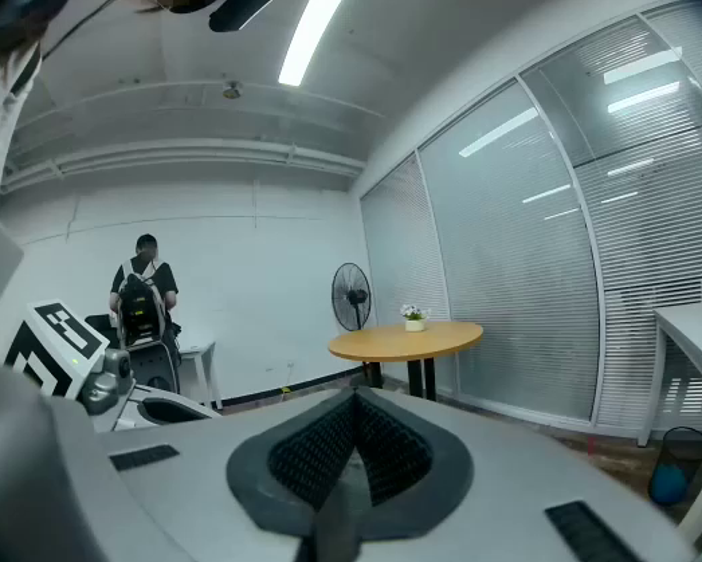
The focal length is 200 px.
Estimate depth: the spot at pixel (333, 271). 267 centimetres
Length of the straight line joining the spot at pixel (542, 322) and the spot at pixel (333, 271)? 226 centimetres
Is the spot at pixel (542, 322) at a shallower depth than the spot at pixel (265, 374)? yes
What is the depth value of the spot at pixel (215, 231)? 207 centimetres
Range to the spot at pixel (289, 342)? 230 centimetres
how far is it the spot at pixel (289, 342) to the spot at pixel (513, 388) 225 centimetres
Along the viewing direction, how far away is the spot at pixel (513, 388)? 111 centimetres
Could you estimate how far the spot at pixel (267, 310) is from the camera? 224 centimetres
